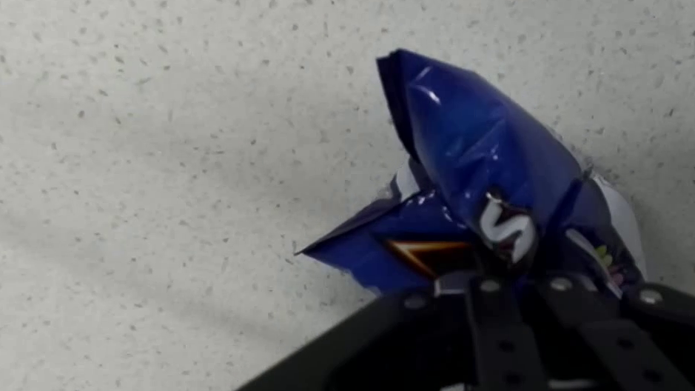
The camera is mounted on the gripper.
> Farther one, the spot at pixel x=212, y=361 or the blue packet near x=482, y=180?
the spot at pixel x=212, y=361
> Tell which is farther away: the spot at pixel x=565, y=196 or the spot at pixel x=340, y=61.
the spot at pixel x=340, y=61
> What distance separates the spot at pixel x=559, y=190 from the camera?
about 14.6 cm
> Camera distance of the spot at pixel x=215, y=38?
about 20.5 cm
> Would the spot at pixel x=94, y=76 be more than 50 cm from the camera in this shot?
no
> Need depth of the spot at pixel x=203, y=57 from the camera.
about 20.9 cm
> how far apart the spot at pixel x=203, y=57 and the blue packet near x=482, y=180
about 12.1 cm
